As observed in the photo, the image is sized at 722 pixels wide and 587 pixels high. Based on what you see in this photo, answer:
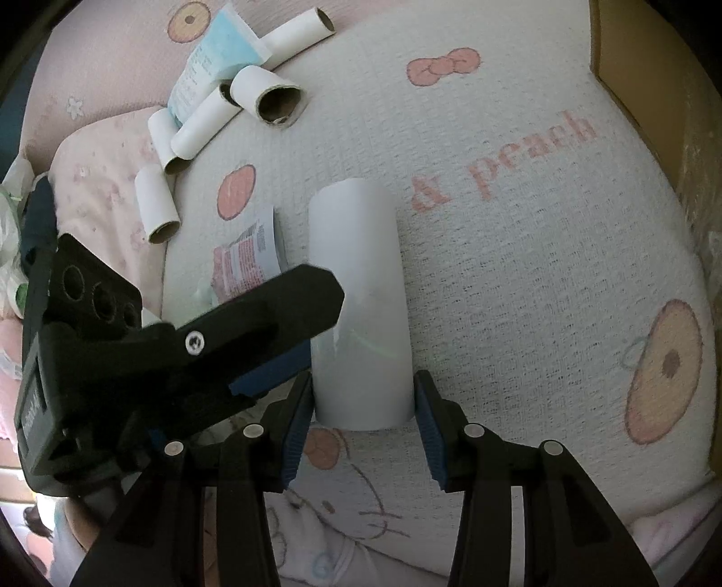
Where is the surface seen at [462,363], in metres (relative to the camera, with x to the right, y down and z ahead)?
(0.044, 0.027, 0.113)

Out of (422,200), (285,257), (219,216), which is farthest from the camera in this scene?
(219,216)

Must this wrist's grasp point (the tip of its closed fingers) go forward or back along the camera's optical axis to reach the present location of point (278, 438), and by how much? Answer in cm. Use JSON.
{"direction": "back", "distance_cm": 5.4}

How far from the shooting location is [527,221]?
0.103 metres

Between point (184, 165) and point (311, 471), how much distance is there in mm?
359

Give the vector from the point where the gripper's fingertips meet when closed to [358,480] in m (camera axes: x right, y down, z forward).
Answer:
(-0.003, 0.063, 0.003)

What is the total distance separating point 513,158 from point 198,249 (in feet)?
0.820

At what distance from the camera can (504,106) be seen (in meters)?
0.107

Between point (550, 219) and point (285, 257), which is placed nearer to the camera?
point (550, 219)

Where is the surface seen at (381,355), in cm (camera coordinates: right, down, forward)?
(0.8, 2.2, 10.9)

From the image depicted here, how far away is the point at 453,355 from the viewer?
0.115 m

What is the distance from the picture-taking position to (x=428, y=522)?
0.111 meters

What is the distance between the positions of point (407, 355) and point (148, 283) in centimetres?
29.9

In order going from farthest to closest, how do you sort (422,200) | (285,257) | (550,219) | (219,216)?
(219,216)
(285,257)
(422,200)
(550,219)

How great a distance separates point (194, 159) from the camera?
25.9 centimetres

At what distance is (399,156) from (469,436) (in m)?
0.133

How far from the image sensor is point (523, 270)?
0.337 ft

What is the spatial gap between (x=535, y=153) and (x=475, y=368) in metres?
0.105

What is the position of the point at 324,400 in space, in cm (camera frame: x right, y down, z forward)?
(-1.5, 4.1, 10.8)

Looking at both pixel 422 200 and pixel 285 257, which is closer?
pixel 422 200

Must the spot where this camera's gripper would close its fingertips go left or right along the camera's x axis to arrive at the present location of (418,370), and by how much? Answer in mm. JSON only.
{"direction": "right", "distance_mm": 24}

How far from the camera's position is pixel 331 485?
0.459ft

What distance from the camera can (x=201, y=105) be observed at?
20.5 centimetres

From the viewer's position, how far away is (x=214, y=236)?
8.22 inches

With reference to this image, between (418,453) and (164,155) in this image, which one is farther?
(164,155)

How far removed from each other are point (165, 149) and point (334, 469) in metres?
0.370

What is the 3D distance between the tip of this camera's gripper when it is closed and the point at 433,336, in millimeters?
38
